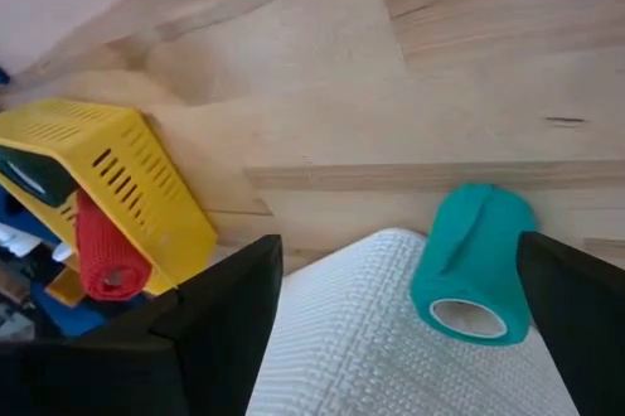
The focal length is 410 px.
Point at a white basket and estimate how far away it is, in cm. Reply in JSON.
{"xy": [349, 342], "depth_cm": 17.1}
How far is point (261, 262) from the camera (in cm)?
8.6
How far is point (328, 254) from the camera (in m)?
0.28
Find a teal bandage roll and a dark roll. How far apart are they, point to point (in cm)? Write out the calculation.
Teal bandage roll: at (474, 262), depth ≈ 15.6 cm
Dark roll: at (27, 175), depth ≈ 24.9 cm
Difference across the image ≈ 25.3 cm
Depth difference = 24.9 - 15.6 = 9.3 cm
Distance = √(difference across the image² + depth difference²) = √(25.3² + 9.3²) = 27.0 cm
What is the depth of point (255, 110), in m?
0.21
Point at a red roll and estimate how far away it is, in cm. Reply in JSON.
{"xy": [106, 259], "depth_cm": 24.4}
